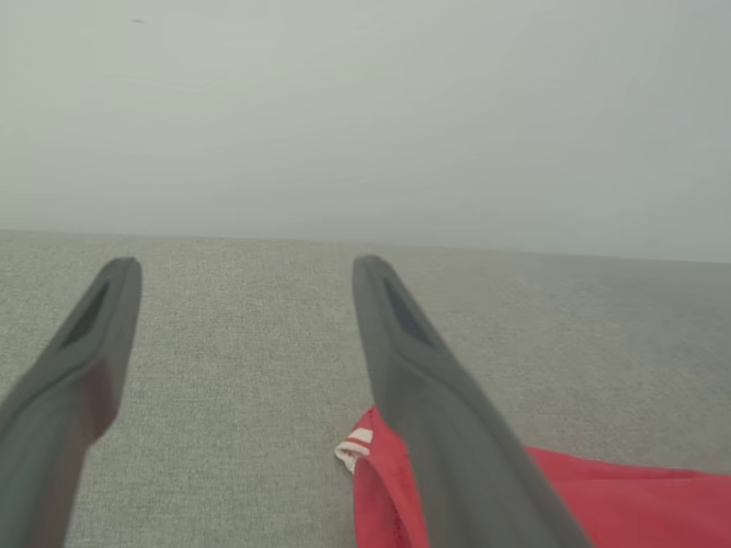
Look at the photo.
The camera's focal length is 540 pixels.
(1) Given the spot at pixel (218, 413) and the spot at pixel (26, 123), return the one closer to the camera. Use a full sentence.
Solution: Of the spot at pixel (26, 123) and the spot at pixel (218, 413), the one nearer the lens is the spot at pixel (218, 413).
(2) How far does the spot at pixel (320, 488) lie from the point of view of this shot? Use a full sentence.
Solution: The spot at pixel (320, 488) is at a depth of 0.258 m.
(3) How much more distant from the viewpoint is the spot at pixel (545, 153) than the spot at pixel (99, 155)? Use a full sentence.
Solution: The offset in depth of the spot at pixel (545, 153) relative to the spot at pixel (99, 155) is 0.123 m.
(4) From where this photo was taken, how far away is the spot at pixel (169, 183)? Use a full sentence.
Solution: The estimated depth of the spot at pixel (169, 183) from the camera is 0.619 m.
